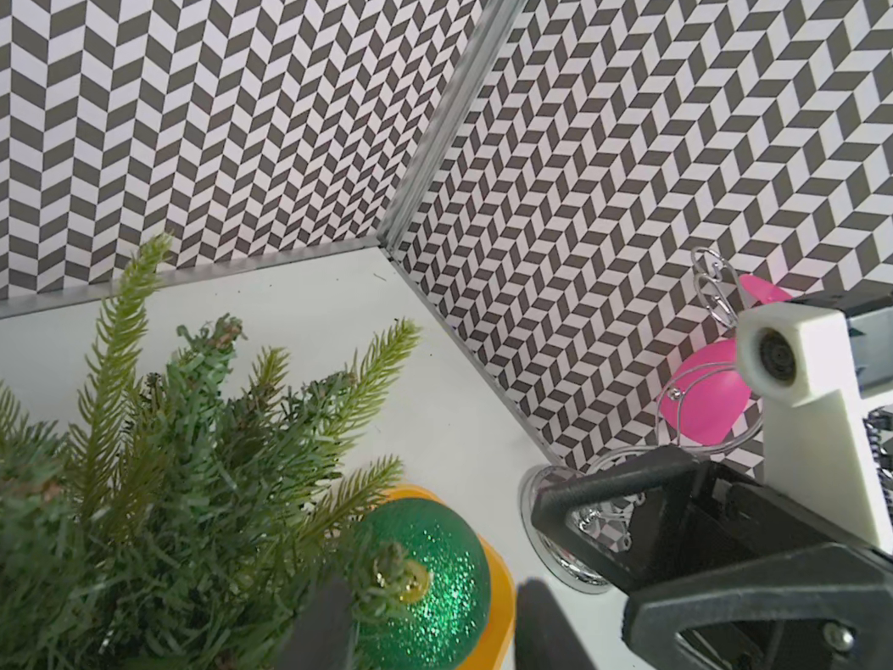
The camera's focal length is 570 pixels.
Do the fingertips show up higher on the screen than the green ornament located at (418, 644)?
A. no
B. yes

B. yes

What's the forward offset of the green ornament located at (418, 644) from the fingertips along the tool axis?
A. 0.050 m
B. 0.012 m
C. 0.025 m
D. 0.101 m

A. 0.050 m

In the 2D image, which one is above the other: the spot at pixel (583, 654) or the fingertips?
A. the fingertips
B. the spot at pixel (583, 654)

A. the fingertips

